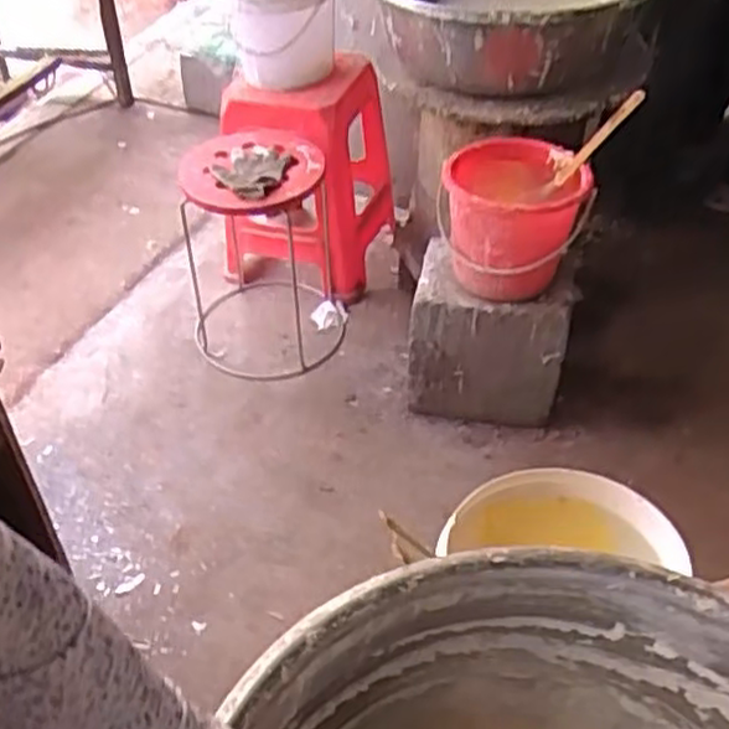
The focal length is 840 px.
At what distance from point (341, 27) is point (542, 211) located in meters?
0.92

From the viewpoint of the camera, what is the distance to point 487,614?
0.76m

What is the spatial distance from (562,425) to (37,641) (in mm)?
1541

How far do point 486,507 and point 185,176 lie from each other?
105.6 cm

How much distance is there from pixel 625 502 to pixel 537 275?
0.70 m

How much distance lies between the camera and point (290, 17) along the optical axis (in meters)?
1.82

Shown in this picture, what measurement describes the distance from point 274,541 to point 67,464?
504 mm

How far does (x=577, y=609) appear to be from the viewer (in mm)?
750

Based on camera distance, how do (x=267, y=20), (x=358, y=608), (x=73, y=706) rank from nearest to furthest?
(x=73, y=706), (x=358, y=608), (x=267, y=20)

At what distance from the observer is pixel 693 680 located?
0.75 meters

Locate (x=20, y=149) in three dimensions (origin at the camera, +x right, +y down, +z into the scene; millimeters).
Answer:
(-1089, -671, 2668)

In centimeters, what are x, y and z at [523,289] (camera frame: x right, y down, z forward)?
(29.3, -13.2, 163.1)

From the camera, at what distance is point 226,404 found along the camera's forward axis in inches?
72.55

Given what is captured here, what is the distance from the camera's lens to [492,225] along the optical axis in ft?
5.05

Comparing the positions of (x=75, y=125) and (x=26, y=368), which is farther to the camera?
(x=75, y=125)

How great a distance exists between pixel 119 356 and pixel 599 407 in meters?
1.10

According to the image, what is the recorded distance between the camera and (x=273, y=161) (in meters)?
1.69

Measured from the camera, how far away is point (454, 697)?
790 millimetres

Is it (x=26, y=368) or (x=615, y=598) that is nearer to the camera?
(x=615, y=598)

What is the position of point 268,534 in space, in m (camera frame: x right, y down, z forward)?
(-0.186, 0.330, 1.578)

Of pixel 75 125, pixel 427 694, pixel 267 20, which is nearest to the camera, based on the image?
pixel 427 694

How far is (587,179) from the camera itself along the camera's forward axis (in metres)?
1.60

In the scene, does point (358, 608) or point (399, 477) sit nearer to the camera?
point (358, 608)
